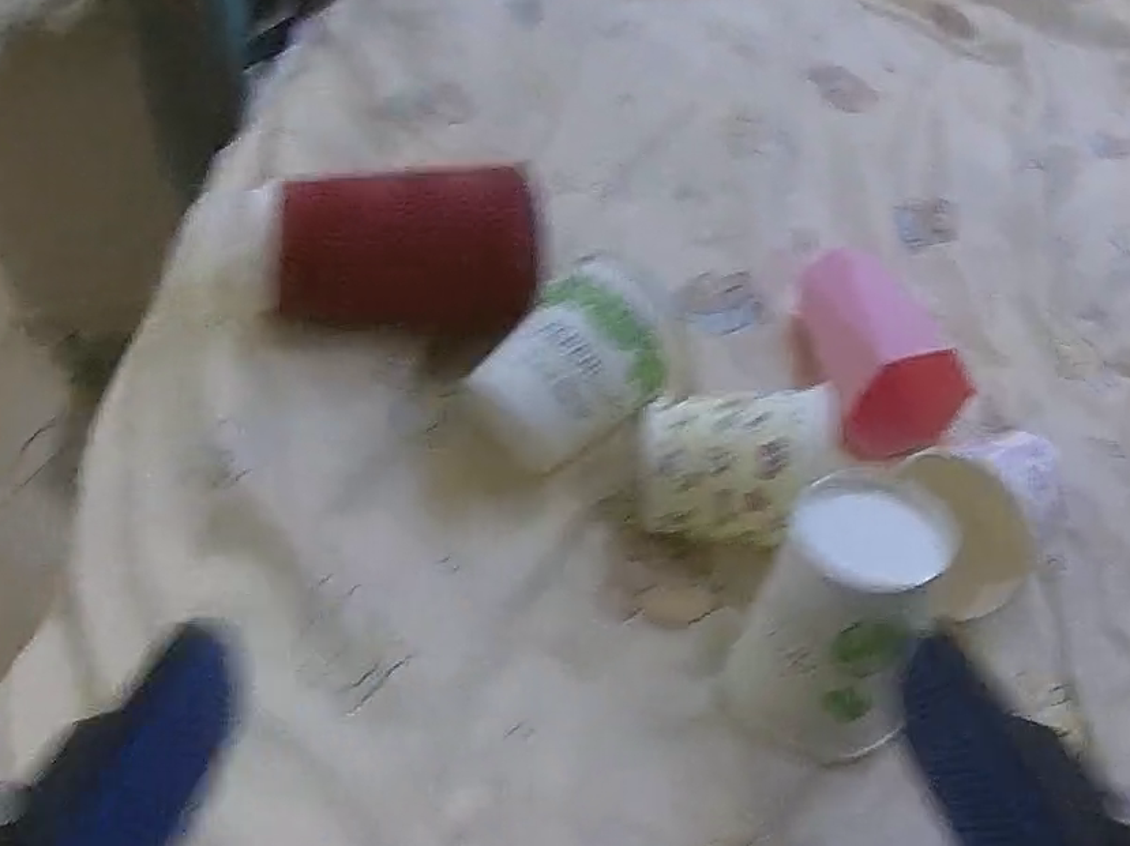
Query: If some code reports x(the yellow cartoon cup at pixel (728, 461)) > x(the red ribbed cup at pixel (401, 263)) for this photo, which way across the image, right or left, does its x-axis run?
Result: Right.
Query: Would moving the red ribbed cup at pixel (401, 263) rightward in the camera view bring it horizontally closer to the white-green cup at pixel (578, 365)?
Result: Yes.
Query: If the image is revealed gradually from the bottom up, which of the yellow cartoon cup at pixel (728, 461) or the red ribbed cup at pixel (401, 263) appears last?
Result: The red ribbed cup.
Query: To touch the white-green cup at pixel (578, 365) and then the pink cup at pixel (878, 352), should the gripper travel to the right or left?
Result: Right.
